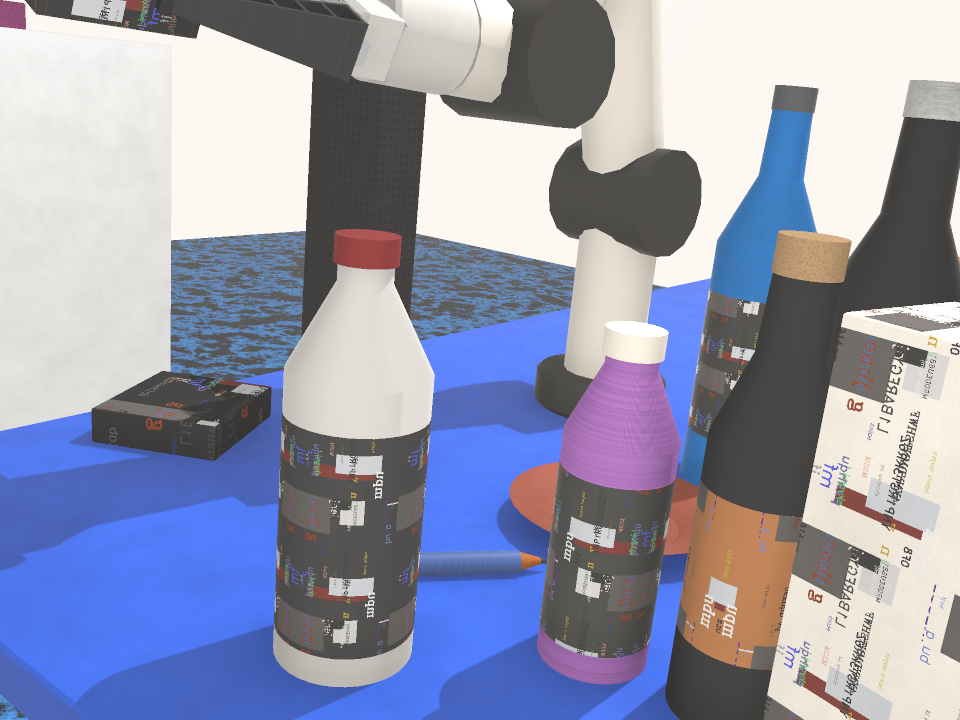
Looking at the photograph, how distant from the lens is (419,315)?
14.001ft

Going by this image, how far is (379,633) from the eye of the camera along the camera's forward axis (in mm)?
452

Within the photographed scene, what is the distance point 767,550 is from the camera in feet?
1.36

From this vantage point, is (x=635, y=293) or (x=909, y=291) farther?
(x=635, y=293)

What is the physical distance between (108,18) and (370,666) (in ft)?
1.17

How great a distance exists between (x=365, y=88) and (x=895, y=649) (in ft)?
5.45

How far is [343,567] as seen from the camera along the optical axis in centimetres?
43.6

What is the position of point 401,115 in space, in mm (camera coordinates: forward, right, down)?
(1858, -153, -475)

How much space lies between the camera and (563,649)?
1.566ft

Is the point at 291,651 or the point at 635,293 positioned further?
the point at 635,293

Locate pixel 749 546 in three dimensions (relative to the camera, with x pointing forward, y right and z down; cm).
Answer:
(41.5, 11.7, 8.1)

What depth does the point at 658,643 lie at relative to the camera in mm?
516

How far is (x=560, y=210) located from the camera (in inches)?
33.94

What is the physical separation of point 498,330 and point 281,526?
73.4 cm

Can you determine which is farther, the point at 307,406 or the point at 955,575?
the point at 307,406

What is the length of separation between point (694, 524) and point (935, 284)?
0.16 meters

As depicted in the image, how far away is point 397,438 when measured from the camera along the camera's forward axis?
1.401ft
